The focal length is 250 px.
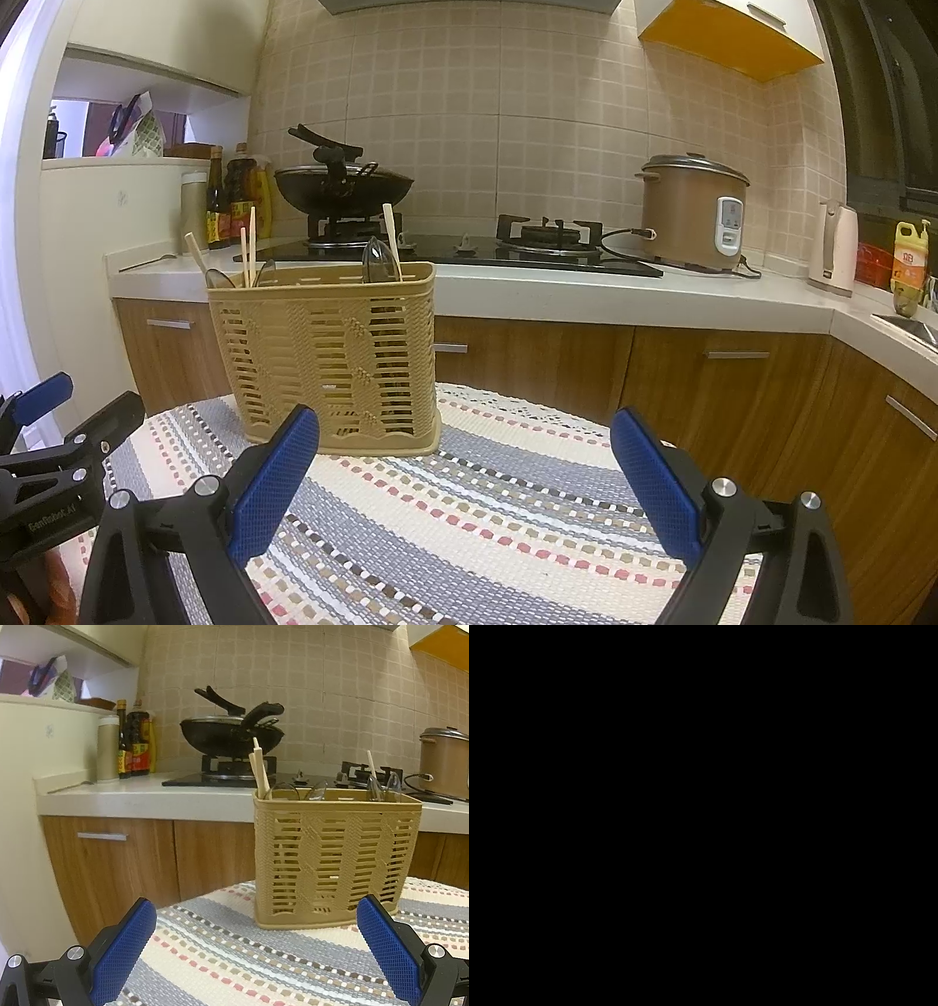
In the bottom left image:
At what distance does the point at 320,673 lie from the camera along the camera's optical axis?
880 millimetres

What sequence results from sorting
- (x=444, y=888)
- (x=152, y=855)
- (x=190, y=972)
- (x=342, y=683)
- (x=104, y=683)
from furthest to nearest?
(x=104, y=683)
(x=342, y=683)
(x=152, y=855)
(x=444, y=888)
(x=190, y=972)

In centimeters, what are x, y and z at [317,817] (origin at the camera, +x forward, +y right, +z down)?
(21.8, 7.4, 0.1)

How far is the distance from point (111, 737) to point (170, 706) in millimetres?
411

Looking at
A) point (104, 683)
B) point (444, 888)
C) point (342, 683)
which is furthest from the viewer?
point (104, 683)

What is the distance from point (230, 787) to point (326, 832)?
32.3 cm

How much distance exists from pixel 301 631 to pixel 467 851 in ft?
3.358

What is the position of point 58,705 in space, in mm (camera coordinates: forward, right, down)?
(532, -505, -315)

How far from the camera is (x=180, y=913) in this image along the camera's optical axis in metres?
0.283

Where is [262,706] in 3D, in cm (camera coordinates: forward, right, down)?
(42.6, 4.7, -19.8)

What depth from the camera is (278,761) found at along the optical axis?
989mm

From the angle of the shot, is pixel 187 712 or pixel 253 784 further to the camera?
pixel 187 712

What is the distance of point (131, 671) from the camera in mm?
937

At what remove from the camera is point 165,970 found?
0.648ft

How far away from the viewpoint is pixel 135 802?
1.522 feet

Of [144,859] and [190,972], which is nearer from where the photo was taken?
[190,972]

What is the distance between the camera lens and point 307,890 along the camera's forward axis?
24.2 cm

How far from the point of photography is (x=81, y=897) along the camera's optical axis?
56.7 cm

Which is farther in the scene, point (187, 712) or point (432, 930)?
point (187, 712)

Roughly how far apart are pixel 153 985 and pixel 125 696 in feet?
3.692

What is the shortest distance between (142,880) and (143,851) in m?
0.073

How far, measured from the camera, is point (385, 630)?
2.531ft

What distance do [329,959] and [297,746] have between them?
886 millimetres
